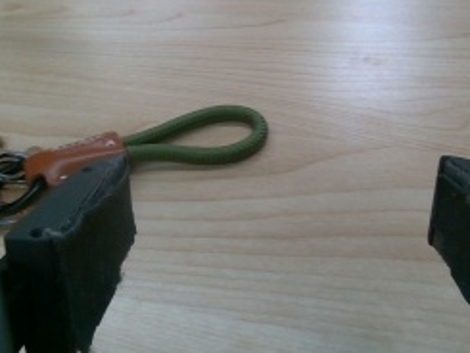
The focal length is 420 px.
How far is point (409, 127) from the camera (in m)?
0.190
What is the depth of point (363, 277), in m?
0.145
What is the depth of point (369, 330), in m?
0.133
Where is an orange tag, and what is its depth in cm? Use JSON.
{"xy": [52, 164], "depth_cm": 16.4}
